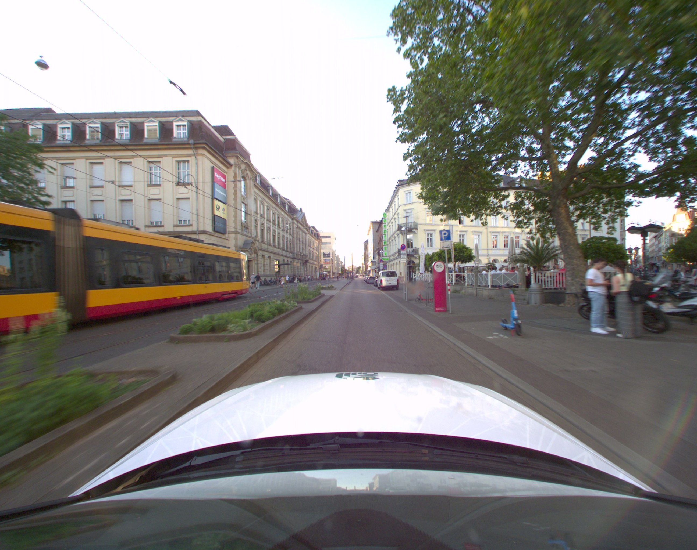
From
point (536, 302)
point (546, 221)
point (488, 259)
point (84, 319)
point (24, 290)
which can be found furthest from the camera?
point (488, 259)

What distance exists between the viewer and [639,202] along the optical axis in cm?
1383

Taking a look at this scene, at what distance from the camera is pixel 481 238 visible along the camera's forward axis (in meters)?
42.9

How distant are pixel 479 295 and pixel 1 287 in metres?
18.1

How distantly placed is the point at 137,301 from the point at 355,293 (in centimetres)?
1536

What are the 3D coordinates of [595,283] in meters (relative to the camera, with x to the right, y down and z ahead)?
(5.67, 0.24, 6.12)

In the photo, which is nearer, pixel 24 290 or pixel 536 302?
pixel 24 290

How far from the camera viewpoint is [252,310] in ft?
26.2

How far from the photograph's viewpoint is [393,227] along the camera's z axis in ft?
165

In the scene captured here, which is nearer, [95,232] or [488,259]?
[95,232]

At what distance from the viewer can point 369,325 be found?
25.6 ft

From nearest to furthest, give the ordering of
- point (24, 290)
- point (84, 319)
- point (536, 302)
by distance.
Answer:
point (24, 290), point (84, 319), point (536, 302)

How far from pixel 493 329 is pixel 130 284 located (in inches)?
463

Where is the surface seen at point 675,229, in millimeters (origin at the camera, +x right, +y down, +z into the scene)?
(97450, -13217, 78775)

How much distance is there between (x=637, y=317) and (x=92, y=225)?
14.5 metres

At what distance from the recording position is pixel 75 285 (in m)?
7.46

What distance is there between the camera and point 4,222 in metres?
5.86

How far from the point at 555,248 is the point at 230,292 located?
2119 inches

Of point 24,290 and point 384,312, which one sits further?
point 384,312

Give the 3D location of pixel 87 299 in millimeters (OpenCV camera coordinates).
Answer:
(-7867, 766, 7717)

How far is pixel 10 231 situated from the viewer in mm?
5975

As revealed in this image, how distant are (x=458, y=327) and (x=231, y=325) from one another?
599 cm

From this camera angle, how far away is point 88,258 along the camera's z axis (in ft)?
25.8
